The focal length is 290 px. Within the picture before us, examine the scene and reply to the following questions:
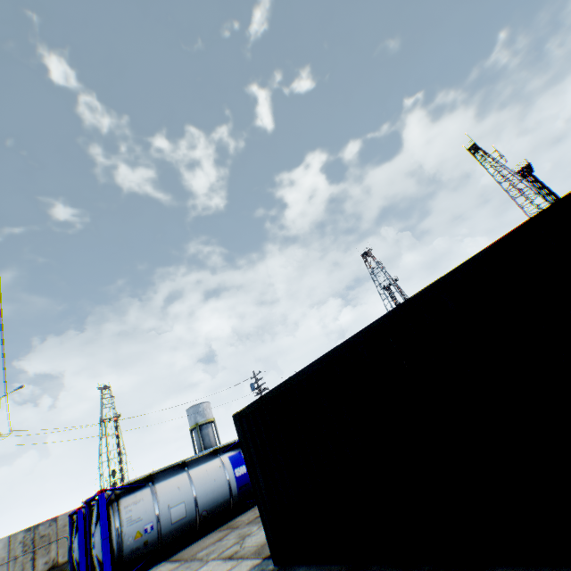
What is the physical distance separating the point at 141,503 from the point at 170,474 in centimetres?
148

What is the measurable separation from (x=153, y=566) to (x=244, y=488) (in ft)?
13.8

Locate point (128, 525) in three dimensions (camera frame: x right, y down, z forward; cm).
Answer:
(-571, 869, 1036)

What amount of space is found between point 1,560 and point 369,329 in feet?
95.8

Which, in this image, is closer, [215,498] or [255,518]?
[255,518]

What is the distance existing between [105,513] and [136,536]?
1421 mm

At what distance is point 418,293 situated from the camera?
13.0 feet

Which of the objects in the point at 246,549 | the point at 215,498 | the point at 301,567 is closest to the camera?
the point at 301,567

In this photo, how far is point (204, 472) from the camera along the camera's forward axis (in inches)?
505

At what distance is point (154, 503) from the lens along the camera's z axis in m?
11.2

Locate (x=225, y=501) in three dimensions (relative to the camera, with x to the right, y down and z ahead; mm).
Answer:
(-2675, 9609, 12680)

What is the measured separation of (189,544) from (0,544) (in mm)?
17683

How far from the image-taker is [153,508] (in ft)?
36.2

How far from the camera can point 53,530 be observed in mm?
20188

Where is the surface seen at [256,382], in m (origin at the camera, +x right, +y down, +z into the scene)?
(-3.25, 10.84, 31.98)

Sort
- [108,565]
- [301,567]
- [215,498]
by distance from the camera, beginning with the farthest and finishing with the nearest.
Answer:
[215,498], [108,565], [301,567]

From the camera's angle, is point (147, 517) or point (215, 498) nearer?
point (147, 517)

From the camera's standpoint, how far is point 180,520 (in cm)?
1135

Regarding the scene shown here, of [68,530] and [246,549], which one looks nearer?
[246,549]

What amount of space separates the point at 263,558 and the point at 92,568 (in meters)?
9.16

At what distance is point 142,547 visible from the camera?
10344 mm

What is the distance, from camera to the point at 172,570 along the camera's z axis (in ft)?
28.8

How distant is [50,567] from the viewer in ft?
63.0
